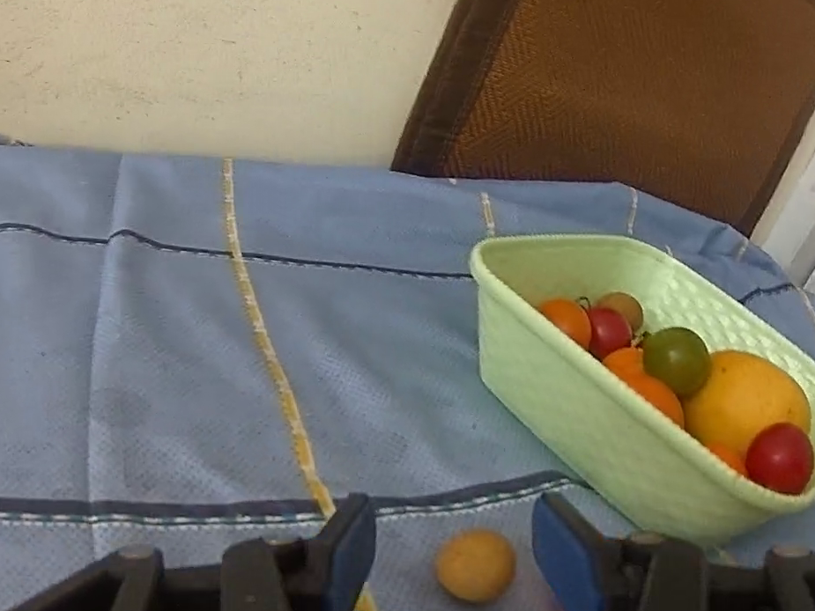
Of the green basket and the small tan fruit, nearest the camera position is the small tan fruit.
Measured from the camera, the blue cloth is twenty centimetres away.
The distance separating the blue cloth at column 96, row 368 and the green basket at column 625, row 447 is roughly nineteen centimetres.
